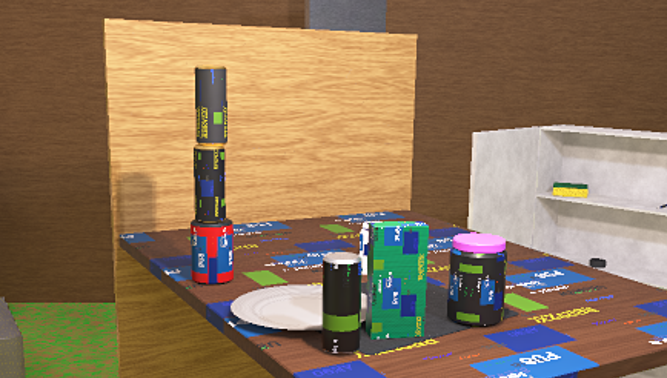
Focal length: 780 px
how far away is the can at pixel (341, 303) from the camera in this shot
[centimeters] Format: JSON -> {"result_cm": 104.2}
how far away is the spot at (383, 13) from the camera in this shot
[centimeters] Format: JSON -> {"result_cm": 288.4}
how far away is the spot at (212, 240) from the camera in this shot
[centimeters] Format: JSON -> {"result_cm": 137.3}
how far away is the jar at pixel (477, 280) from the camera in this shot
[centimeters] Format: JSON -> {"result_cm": 116.0}
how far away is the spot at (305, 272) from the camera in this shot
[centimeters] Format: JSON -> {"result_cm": 148.2}
